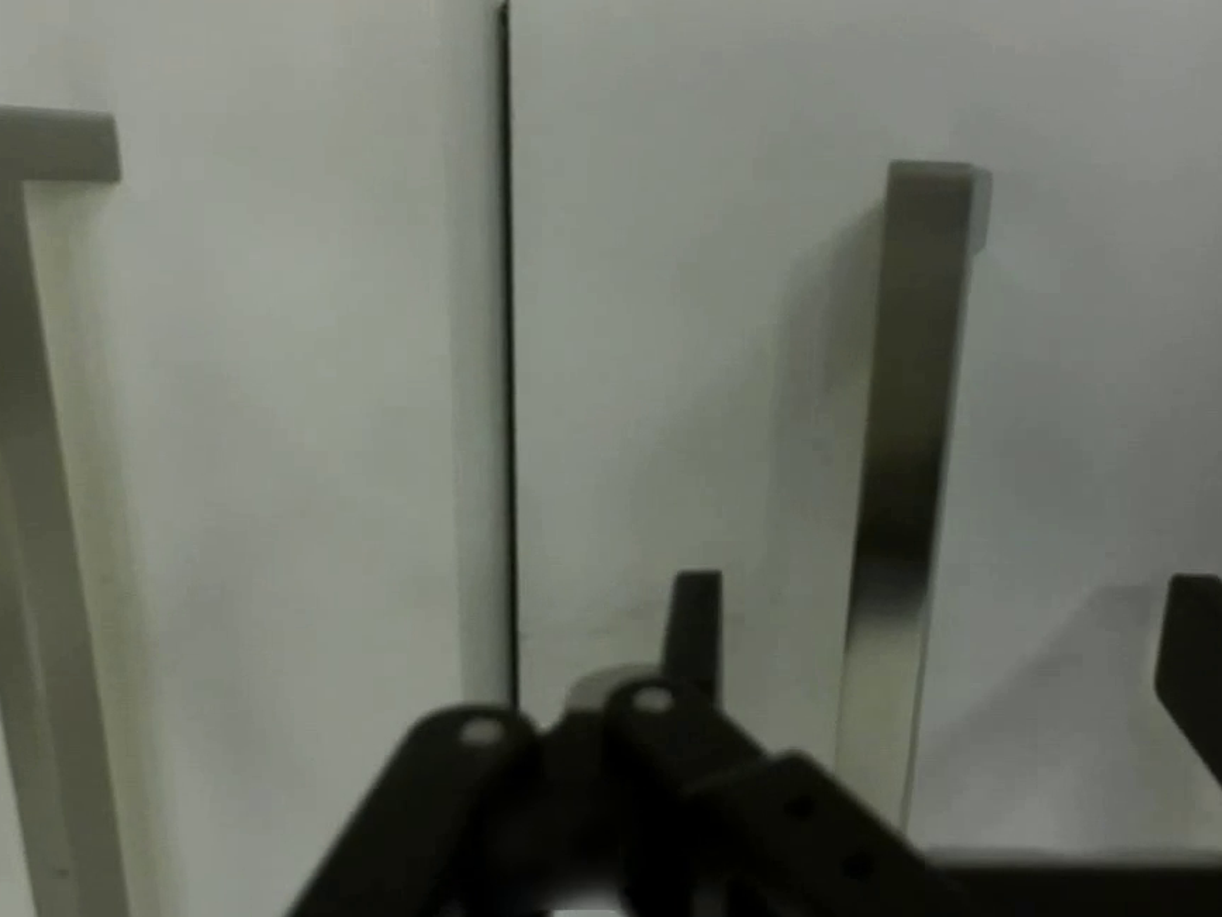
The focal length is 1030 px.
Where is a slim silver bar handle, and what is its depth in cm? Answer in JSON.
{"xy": [935, 206], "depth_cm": 15.0}
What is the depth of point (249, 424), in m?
0.228
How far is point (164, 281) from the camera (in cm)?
22.3
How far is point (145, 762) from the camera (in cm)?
25.7
